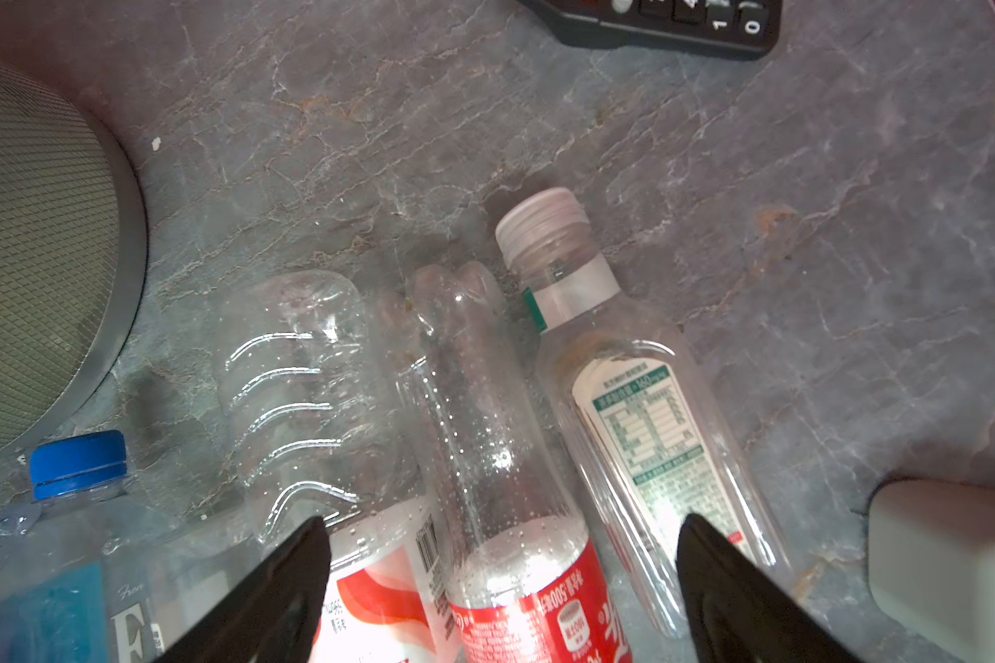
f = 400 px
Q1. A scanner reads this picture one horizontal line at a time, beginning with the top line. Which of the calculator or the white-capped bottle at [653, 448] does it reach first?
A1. The calculator.

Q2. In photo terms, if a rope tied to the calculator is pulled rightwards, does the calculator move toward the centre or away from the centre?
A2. Away from the centre.

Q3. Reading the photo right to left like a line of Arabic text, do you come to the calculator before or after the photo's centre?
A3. Before.

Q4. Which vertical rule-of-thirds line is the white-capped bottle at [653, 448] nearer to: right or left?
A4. Right.

